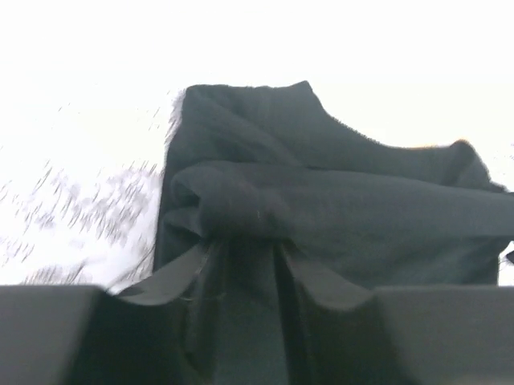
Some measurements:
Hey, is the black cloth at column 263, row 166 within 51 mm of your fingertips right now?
Yes.
